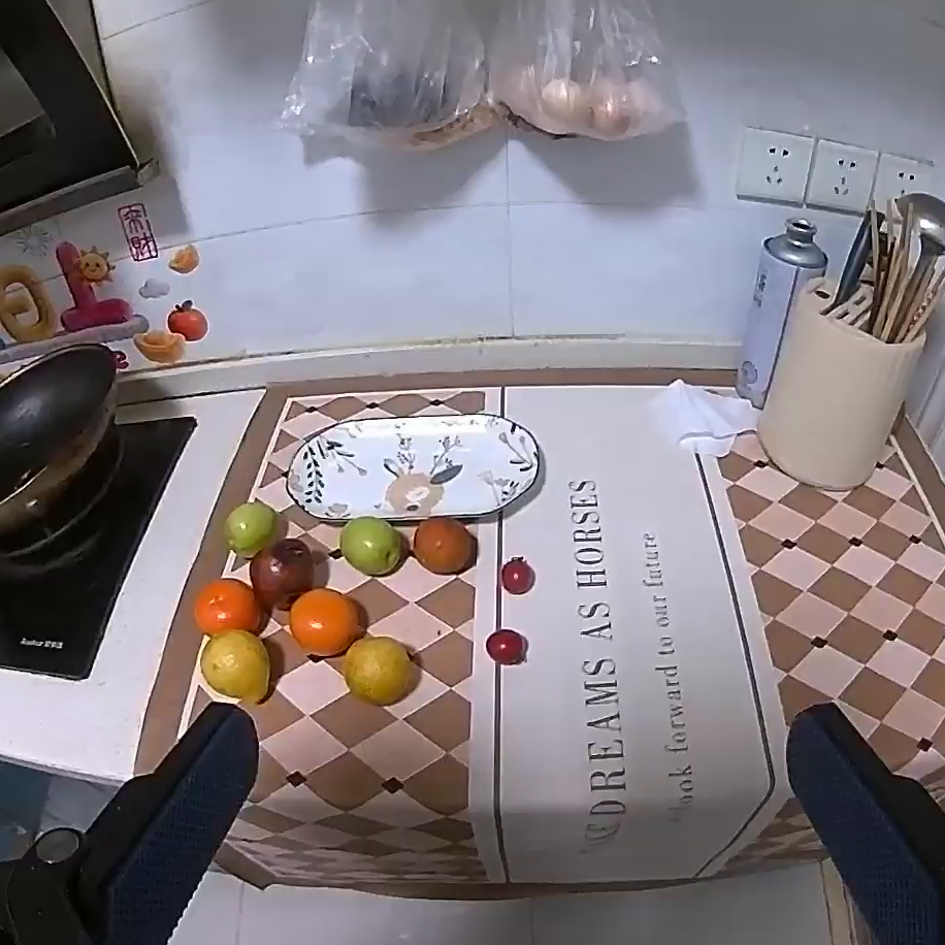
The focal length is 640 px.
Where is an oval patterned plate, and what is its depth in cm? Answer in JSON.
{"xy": [397, 469], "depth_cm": 69.2}
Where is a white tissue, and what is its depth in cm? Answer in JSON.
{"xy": [701, 418], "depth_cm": 73.5}
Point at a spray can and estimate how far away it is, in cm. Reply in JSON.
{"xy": [792, 260], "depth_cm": 61.6}
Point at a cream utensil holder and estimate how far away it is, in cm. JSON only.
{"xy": [838, 381], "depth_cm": 57.4}
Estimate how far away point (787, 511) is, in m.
0.651
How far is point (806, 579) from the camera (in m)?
0.591
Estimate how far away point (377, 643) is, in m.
0.506
